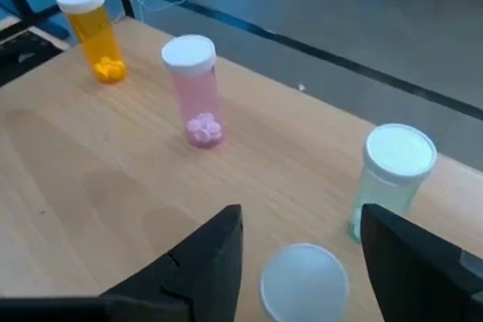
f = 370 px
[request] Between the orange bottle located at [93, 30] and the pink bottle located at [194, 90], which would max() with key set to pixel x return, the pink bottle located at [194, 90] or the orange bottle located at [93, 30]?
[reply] The pink bottle
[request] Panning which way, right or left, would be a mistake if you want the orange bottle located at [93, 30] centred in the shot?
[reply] Right
